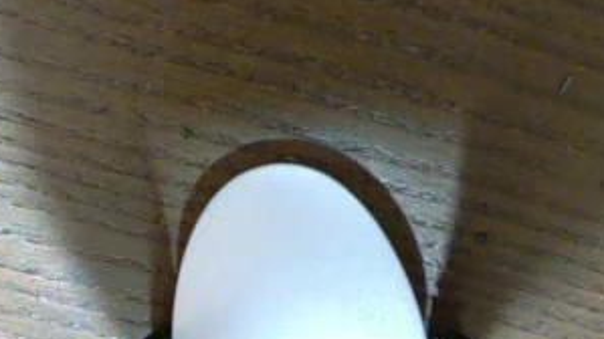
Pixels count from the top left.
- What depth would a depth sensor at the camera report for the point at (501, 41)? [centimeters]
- ~7.1 centimetres
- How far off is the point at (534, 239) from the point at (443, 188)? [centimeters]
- ~1.5 centimetres
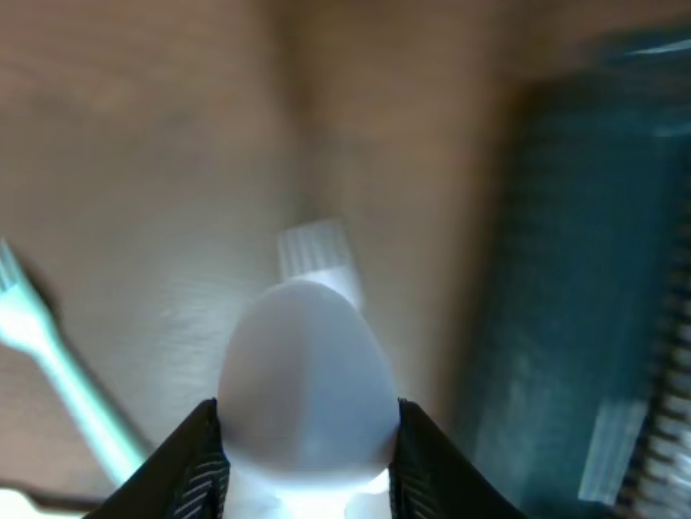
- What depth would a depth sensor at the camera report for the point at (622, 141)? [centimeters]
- ~25.4 centimetres
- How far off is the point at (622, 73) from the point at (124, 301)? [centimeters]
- ~28.1 centimetres
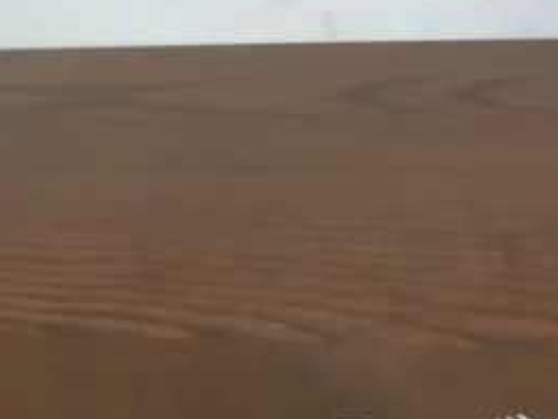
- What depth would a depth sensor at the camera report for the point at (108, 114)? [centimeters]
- ~53.0 centimetres
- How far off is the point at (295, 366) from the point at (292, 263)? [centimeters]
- ~7.1 centimetres
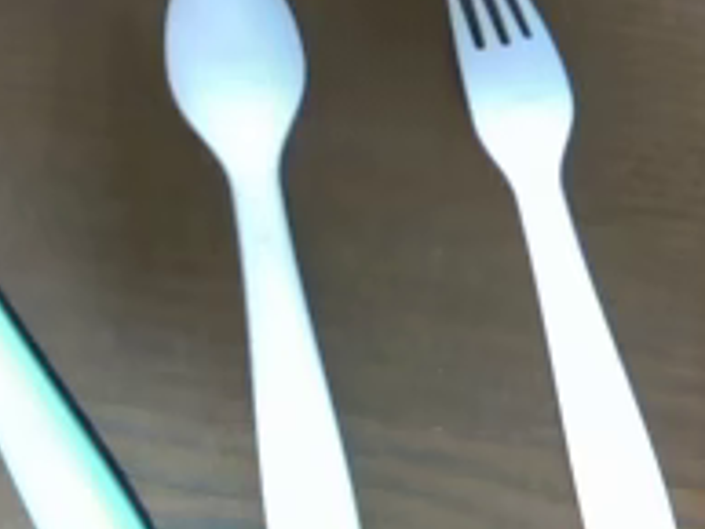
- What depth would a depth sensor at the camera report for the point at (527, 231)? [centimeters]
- ~30.1 centimetres
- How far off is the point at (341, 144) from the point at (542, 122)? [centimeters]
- ~5.0 centimetres
